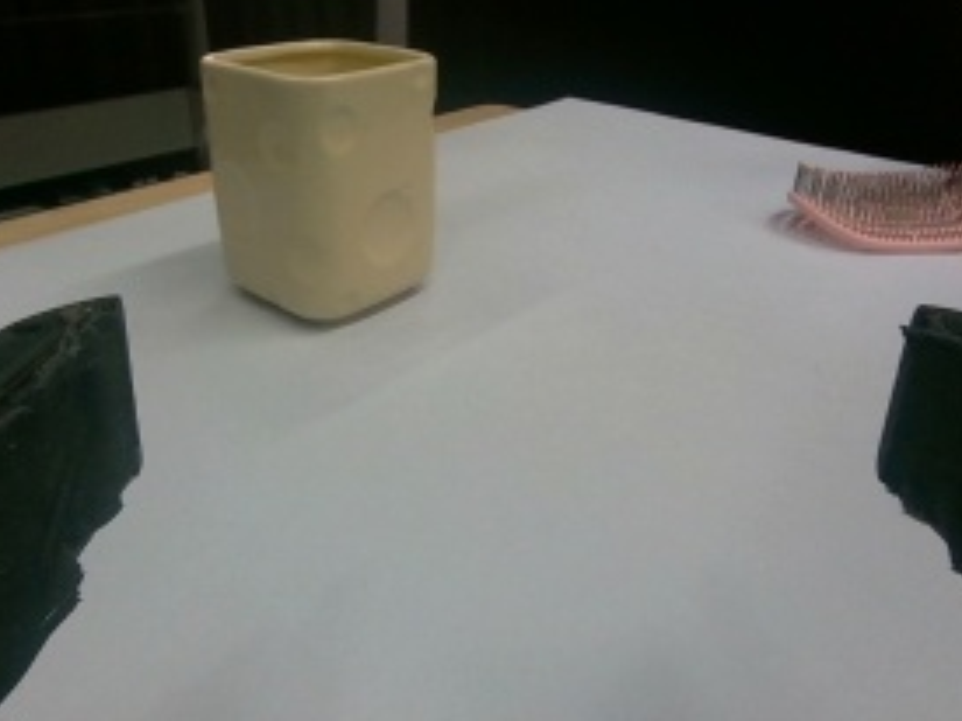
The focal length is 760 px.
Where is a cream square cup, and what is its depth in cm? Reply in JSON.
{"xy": [323, 180], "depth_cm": 30.4}
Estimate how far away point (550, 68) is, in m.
1.40
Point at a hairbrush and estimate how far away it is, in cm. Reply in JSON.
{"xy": [904, 204], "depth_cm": 44.9}
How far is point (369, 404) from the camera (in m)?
0.29
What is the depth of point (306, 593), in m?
0.21
